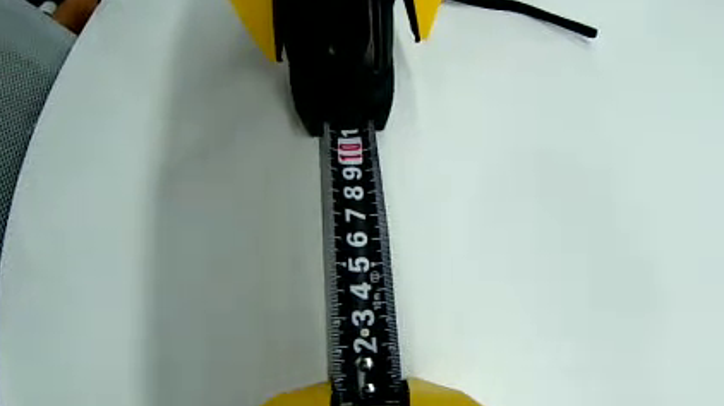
Looking at the picture, what's the actual width of the small black tape measure at (x=366, y=372)?
0.9 in

How far back from the lens is the small black tape measure at (x=366, y=372)?
4.5 in

